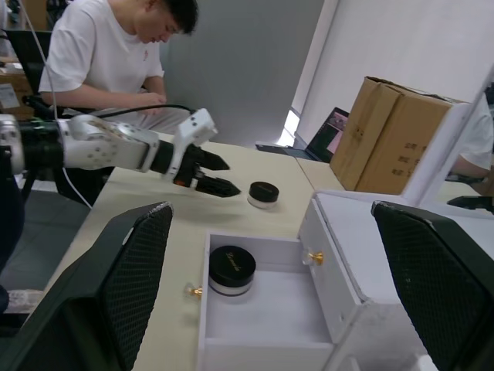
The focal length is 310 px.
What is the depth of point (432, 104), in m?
0.570
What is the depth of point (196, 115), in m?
0.463
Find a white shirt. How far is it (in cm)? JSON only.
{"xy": [93, 53], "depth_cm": 96.8}
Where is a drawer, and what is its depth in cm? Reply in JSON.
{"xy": [332, 280], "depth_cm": 26.7}
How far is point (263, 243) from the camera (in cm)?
36.7
